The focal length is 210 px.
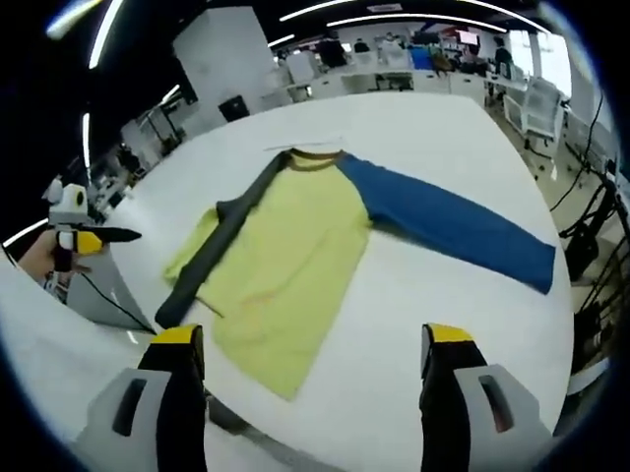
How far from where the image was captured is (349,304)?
220mm

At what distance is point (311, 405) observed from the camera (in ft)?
0.510

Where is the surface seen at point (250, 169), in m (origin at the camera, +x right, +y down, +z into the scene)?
(-0.171, -0.186, 0.546)

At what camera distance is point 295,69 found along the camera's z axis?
1923mm

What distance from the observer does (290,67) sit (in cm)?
191.1

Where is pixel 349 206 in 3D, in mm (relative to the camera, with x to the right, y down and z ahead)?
(59, -45, 315)

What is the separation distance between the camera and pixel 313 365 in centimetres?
18.5

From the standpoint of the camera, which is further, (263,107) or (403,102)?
(263,107)

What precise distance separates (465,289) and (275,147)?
610 mm

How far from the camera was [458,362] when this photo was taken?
57mm

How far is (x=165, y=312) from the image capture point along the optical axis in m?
0.250

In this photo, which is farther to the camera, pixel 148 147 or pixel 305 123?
pixel 148 147

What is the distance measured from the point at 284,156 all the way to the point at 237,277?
313mm

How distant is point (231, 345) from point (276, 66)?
12.847 ft

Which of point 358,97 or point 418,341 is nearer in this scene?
point 418,341

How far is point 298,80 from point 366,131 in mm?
2257

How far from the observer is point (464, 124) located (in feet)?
1.381

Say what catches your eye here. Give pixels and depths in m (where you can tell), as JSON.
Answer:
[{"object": "dark grey sleeve", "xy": [214, 248], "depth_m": 0.325}, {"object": "blue sleeve", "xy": [452, 225], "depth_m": 0.239}, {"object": "dark cable", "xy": [108, 300]}]
